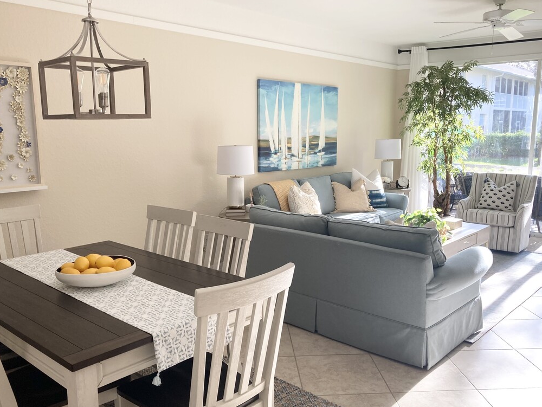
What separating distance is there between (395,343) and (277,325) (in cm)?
147

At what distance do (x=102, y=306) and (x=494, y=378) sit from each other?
2.29 m

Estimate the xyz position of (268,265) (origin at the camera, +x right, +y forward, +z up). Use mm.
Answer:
(-21, 3577, -459)

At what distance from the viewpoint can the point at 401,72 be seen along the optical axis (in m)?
7.52

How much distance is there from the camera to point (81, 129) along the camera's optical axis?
12.8 feet

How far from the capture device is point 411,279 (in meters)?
2.84

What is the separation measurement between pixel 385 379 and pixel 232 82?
3.38 meters

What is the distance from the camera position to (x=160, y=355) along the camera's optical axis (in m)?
1.70

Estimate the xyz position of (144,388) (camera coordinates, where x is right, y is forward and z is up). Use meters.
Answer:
(-0.48, 1.85, -0.71)

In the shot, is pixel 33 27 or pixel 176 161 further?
pixel 176 161

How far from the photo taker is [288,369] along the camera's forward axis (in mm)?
2976

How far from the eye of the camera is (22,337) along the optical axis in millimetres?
1698

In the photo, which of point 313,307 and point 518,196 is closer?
point 313,307

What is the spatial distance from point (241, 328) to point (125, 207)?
286cm

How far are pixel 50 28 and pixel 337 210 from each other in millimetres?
3585

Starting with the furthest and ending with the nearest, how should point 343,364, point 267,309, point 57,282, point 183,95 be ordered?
point 183,95 → point 343,364 → point 57,282 → point 267,309

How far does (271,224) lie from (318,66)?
3.16 m

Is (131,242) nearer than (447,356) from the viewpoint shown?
No

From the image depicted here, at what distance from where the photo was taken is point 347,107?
263 inches

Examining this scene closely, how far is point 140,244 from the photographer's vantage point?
4433 millimetres

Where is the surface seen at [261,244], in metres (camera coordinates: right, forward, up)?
(-0.07, 3.58, -0.30)

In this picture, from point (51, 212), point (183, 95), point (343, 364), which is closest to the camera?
point (343, 364)

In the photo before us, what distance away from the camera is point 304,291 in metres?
3.42
